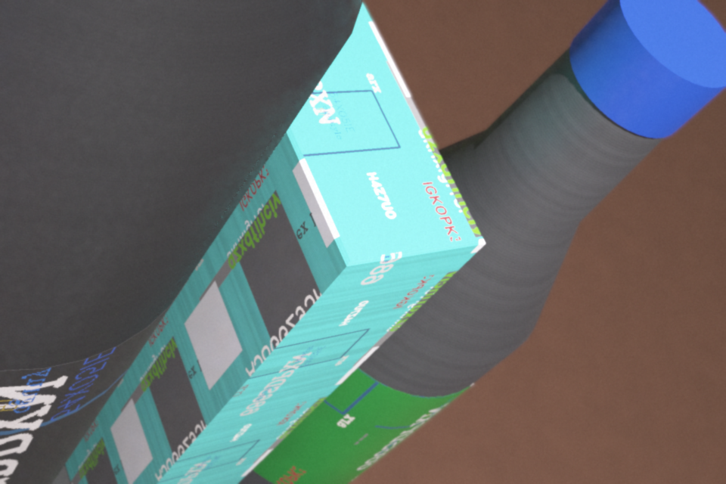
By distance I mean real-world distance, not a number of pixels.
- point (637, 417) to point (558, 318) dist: 21.2 cm
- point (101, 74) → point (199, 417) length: 14.6 cm
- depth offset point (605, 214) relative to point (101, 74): 191.3 cm
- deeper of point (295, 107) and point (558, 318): Point (558, 318)
